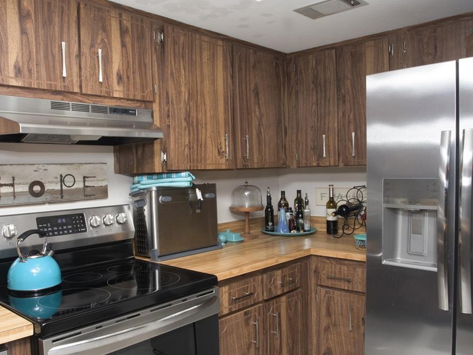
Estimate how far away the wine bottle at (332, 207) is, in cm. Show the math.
Edge pixels: (331, 184), (332, 235)
Actual size: about 35.1 cm
Size in pixels = sqrt((332 - 331)^2 + (235 - 184)^2) = 51 px
Focal length: about 440 px
Depth = focal length * actual size / size in pixels = 440 * 35.1 / 51 = 302.8 cm
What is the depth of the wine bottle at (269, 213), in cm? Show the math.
Edge pixels: (270, 189), (269, 231)
Actual size: about 31.8 cm
Size in pixels = sqrt((270 - 269)^2 + (231 - 189)^2) = 42 px
Depth = focal length * actual size / size in pixels = 440 * 31.8 / 42 = 333.1 cm
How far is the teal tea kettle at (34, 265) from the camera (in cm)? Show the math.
Edge pixels: (34, 229), (34, 292)
Actual size: about 25.4 cm
Size in pixels = 292 - 229 = 63 px
Depth = focal length * actual size / size in pixels = 440 * 25.4 / 63 = 177.4 cm
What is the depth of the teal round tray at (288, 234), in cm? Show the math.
Edge pixels: (262, 233), (316, 230)
Actual size: about 38.0 cm
Size in pixels = sqrt((316 - 262)^2 + (233 - 230)^2) = 54 px
Depth = focal length * actual size / size in pixels = 440 * 38.0 / 54 = 309.6 cm
